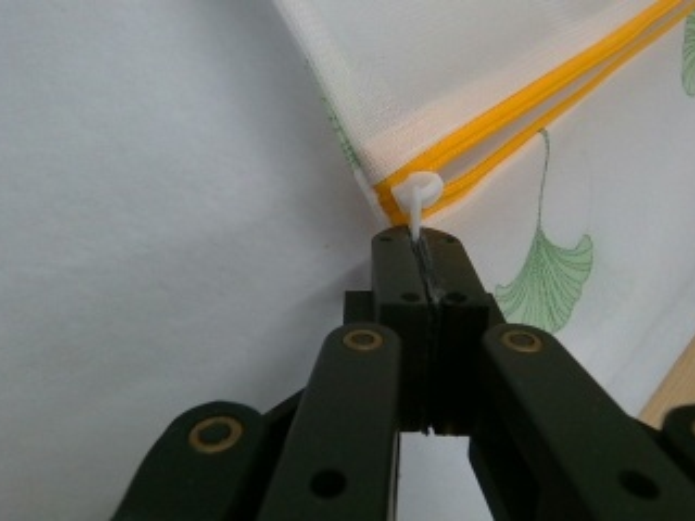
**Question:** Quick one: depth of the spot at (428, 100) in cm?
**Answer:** 13.8

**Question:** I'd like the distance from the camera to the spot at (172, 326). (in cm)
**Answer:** 11.2

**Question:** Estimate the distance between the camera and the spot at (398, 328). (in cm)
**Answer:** 8.2

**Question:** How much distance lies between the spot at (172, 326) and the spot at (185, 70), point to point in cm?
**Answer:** 6.3

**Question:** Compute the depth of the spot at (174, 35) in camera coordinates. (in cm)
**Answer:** 11.6

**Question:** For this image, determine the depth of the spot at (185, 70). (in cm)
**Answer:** 11.7

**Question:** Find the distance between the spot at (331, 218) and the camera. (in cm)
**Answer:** 11.8

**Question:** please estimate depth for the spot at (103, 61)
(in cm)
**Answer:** 11.0

